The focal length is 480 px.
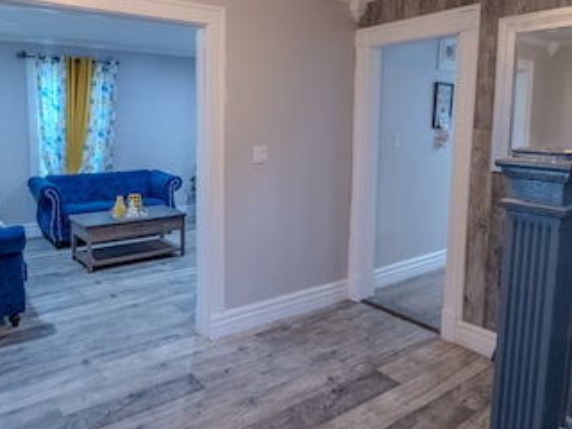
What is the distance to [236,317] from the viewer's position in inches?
128

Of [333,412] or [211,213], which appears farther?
[211,213]

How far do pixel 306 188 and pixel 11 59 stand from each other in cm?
424

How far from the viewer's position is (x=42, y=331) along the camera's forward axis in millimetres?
3178

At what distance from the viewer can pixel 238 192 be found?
3091 mm

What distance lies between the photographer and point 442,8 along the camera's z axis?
2.97 metres

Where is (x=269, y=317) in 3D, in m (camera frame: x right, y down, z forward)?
(-0.14, 0.70, 3.41)

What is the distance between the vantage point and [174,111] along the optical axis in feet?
22.1

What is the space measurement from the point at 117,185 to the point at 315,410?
4.29 metres

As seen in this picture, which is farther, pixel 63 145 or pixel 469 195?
pixel 63 145

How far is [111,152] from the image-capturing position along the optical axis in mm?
6170

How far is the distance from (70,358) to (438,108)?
3531mm

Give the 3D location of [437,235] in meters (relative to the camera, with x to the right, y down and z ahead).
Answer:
(1.42, 0.17, 4.74)

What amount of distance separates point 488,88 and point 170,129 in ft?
16.0

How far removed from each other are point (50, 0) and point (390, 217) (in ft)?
10.1

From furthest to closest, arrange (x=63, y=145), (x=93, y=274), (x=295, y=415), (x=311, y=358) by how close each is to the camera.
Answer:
(x=63, y=145)
(x=93, y=274)
(x=311, y=358)
(x=295, y=415)

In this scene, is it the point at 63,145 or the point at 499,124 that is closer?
the point at 499,124

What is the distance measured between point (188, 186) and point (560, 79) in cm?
508

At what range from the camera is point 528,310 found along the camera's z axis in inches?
52.4

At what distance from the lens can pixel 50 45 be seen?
17.9 ft

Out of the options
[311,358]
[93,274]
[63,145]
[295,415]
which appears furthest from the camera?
[63,145]

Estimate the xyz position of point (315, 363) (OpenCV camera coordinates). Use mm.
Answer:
(156, 858, 2917)

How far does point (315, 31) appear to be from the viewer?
3242 mm
